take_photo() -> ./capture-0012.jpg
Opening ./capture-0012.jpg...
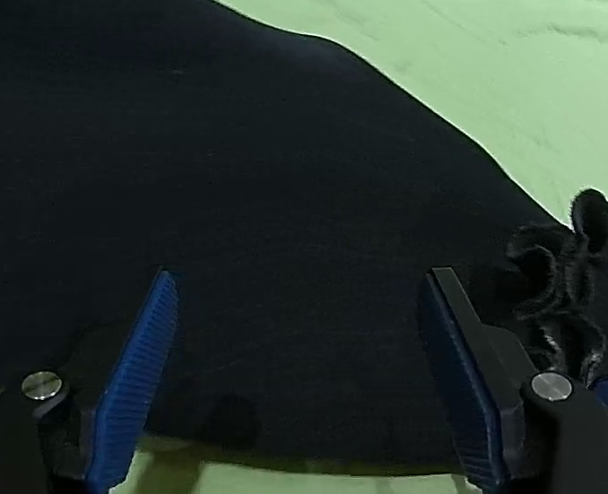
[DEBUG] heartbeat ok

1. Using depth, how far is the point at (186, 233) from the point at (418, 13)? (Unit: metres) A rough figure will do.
0.22
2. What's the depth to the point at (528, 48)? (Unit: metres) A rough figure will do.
0.38
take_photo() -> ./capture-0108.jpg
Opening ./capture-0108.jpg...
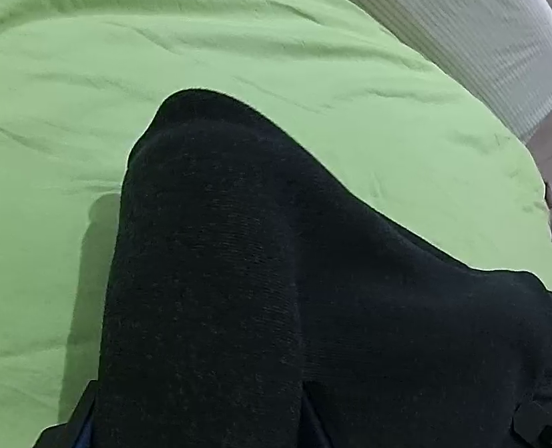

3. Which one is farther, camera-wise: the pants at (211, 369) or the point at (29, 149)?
point at (29, 149)
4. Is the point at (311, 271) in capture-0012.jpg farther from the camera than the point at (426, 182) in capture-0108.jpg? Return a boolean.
False
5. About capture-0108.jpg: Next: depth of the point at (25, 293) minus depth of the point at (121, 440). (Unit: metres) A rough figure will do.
0.03
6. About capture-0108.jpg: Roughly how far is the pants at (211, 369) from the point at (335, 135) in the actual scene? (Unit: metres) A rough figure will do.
0.22
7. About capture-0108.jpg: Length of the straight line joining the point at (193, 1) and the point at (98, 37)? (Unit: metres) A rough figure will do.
0.10
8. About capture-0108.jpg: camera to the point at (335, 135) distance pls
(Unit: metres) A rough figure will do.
0.28
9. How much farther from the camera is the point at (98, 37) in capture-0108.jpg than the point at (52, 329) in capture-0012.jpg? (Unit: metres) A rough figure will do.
0.06
